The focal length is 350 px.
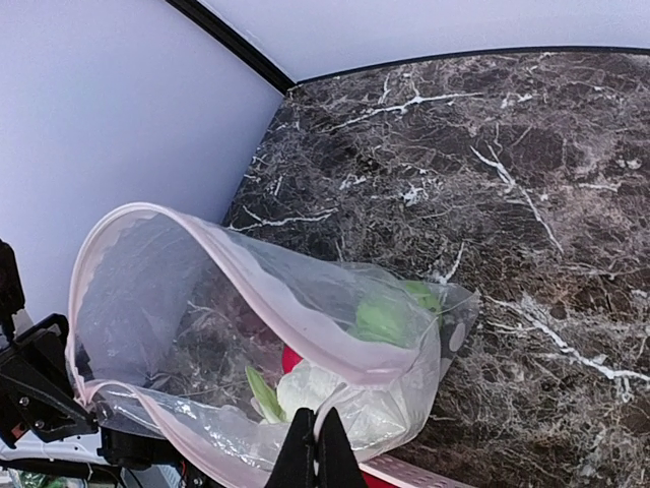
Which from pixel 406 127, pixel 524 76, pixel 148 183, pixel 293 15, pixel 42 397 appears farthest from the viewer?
pixel 148 183

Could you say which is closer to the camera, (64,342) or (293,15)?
(64,342)

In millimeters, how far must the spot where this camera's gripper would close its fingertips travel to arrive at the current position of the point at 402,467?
243

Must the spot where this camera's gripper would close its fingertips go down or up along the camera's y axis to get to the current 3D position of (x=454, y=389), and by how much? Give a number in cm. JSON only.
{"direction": "down", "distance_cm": 8.5}

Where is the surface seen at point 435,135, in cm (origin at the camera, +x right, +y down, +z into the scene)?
(15.5, -14.1, 41.9)

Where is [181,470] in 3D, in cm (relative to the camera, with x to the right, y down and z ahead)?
(-22.5, 37.7, 46.8)

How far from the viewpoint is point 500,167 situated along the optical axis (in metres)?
0.343

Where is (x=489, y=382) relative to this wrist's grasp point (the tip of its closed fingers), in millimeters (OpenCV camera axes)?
(158, 74, 181)

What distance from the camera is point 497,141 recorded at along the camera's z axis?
14.02 inches

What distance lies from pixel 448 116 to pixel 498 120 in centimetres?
7.2

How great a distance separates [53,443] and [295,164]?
23.84 inches

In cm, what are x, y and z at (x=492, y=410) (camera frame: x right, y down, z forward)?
(15.8, 14.9, 26.1)

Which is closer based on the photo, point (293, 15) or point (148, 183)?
point (293, 15)

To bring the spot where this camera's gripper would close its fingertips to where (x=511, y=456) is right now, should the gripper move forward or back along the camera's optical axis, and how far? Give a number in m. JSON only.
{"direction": "forward", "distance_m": 0.138}

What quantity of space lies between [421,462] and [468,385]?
0.289ft

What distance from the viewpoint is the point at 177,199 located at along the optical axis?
65.1 cm

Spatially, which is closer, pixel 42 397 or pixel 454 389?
pixel 42 397

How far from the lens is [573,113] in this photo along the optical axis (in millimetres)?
299

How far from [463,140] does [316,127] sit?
286mm

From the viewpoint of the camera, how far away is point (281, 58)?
0.684 metres

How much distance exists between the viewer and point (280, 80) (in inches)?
29.17

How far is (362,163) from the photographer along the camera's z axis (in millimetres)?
487

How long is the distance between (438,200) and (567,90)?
21.7cm

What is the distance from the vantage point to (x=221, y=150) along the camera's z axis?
0.701 metres

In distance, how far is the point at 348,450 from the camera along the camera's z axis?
0.227ft

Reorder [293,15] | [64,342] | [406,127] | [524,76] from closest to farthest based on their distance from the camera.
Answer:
1. [64,342]
2. [524,76]
3. [406,127]
4. [293,15]

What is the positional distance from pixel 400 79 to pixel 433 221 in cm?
26.4
